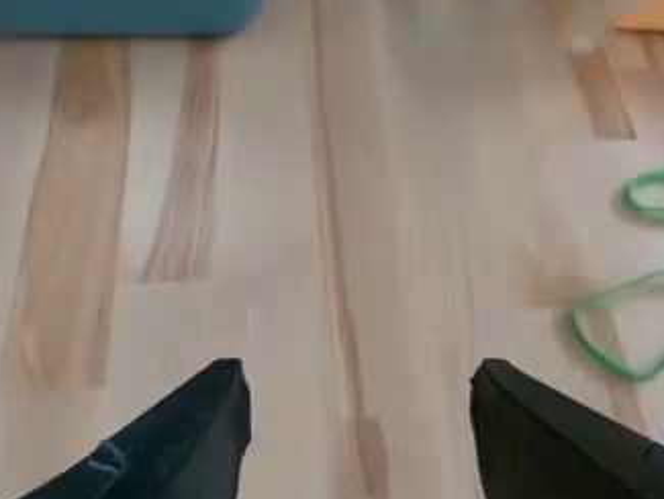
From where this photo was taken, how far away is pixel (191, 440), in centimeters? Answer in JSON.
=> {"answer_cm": 7.3}
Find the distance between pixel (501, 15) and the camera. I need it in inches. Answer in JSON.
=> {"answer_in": 15.8}
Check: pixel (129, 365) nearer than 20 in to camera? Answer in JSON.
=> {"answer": true}
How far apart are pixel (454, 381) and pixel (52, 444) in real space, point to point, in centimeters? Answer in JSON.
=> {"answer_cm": 16.2}
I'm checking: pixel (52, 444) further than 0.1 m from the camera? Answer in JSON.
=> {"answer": true}
